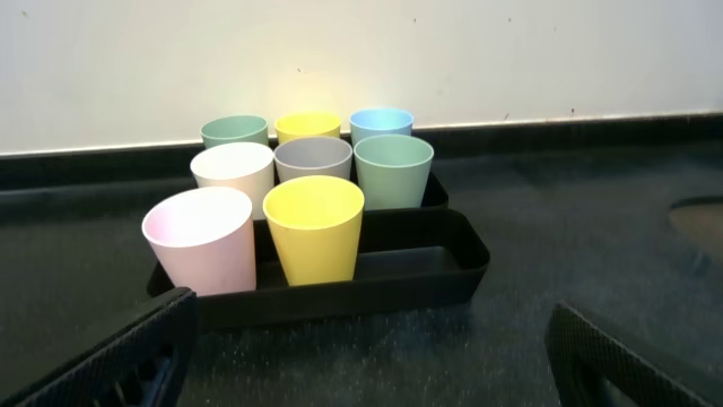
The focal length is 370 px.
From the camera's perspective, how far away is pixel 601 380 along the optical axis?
0.269 ft

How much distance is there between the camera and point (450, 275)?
280 millimetres

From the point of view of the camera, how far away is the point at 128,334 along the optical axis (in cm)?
7.3

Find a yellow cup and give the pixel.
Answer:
[314, 227]

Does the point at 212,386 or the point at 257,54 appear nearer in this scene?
the point at 212,386

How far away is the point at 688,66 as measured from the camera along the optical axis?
1.704 feet

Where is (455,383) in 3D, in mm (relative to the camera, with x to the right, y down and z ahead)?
(68, 119, 243)

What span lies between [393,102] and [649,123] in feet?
1.299

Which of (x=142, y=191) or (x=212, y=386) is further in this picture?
(x=142, y=191)

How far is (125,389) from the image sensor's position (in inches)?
2.84

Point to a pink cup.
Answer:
(203, 240)

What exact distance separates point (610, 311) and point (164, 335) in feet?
1.090

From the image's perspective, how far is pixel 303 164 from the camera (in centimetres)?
38.7

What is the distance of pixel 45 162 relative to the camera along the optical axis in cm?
43.9

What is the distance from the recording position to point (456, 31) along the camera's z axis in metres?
0.445

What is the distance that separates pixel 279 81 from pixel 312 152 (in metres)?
0.117

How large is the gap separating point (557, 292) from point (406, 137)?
0.199 m

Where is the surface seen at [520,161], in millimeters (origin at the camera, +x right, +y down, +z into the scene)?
(243, -63, 531)

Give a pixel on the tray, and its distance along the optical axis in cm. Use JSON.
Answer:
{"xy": [453, 244], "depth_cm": 34.5}

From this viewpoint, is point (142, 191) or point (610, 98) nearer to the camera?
point (142, 191)
